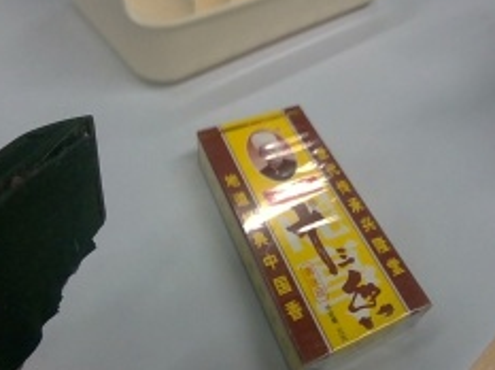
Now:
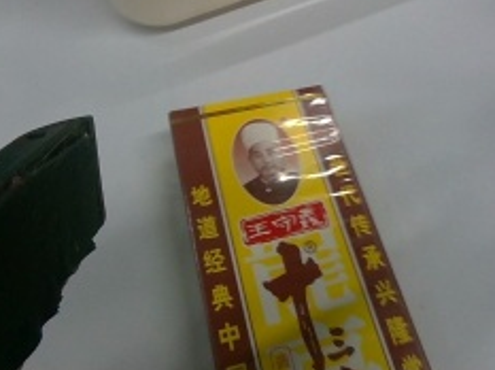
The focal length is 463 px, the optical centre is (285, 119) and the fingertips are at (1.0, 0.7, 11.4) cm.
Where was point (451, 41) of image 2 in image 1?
[381, 73]
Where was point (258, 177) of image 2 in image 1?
[268, 165]
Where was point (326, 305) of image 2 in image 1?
[330, 235]
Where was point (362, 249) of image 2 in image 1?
[347, 201]
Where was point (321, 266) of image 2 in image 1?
[323, 213]
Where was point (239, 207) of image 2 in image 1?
[259, 184]
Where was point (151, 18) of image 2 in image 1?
[166, 75]
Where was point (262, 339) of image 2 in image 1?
[292, 260]
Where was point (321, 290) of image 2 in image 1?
[325, 227]
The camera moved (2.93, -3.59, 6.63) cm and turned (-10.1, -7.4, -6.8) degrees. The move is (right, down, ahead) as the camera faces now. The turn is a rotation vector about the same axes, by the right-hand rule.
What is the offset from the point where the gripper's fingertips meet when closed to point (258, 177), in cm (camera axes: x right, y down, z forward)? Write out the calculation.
Match in image 1: (268, 165)
Lens distortion: small
Without the rotation = (268, 165) rotated by (10.1, 7.4, 6.8) degrees = (327, 84)
Disparity in y = 84 - 177 = -93 px
Pixels from centre = 84 - 119 = -35 px
Depth = (focal length * move down - pixels from centre * move ahead) / disparity = (463 * (-3.59) - (-35) * 6.63) / (-93) = (-1662.17 - (-232.05)) / (-93) = -1430.12 / (-93) = 15.4 cm
Right of the camera = (x - centre x) * depth / focal length = (258 - 285) * 15.4 / 463 = -0.9 cm
Down from the camera = (y - centre y) * depth / focal length = (177 - 119) * 15.4 / 463 = 1.9 cm
Offset = (right, down, depth) - fingertips = (-0.9, 1.9, 15.4) - (1.0, 0.7, 11.4) = (-1.9, 1.2, 4.0) cm
Is that point where the fingertips would close? no
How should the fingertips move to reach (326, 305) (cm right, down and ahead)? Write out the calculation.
Match in image 1: (330, 235)
Lens distortion: small
Without the rotation = (330, 235) rotated by (10.1, 7.4, 6.8) degrees = (380, 161)
Disparity in y = 161 - 305 = -144 px
Pixels from centre = 161 - 119 = 42 px
Depth = (focal length * move down - pixels from centre * move ahead) / disparity = (463 * (-3.59) - 42 * 6.63) / (-144) = (-1662.17 - 278.46) / (-144) = -1940.63 / (-144) = 13.5 cm
Right of the camera = (x - centre x) * depth / focal length = (326 - 285) * 13.5 / 463 = 1.2 cm
Down from the camera = (y - centre y) * depth / focal length = (305 - 119) * 13.5 / 463 = 5.4 cm
Offset = (right, down, depth) - fingertips = (1.2, 5.4, 13.5) - (1.0, 0.7, 11.4) = (0.2, 4.7, 2.1) cm
Is that point where the fingertips would close? no
